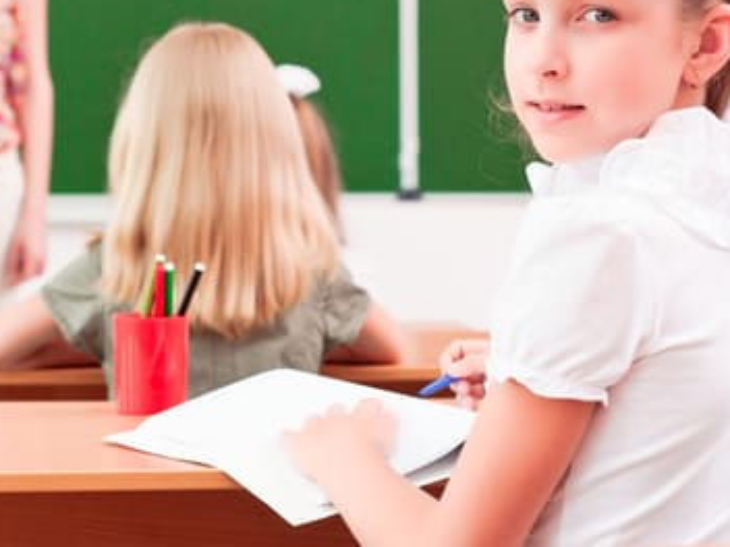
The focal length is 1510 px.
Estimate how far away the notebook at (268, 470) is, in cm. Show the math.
Endpoints: (106, 440), (471, 415)
Actual size ≈ 37.7 cm
Size in the image = √((471 − 106)² + (440 − 415)²) = 366 px
Depth = focal length × actual size ÷ size in the image = 1510 × 37.7 ÷ 366 = 155.5 cm
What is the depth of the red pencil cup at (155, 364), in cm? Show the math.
Endpoints: (149, 316), (149, 415)
Actual size ≈ 12.3 cm
Size in the image = 415 − 316 = 99 px
Depth = focal length × actual size ÷ size in the image = 1510 × 12.3 ÷ 99 = 187.6 cm
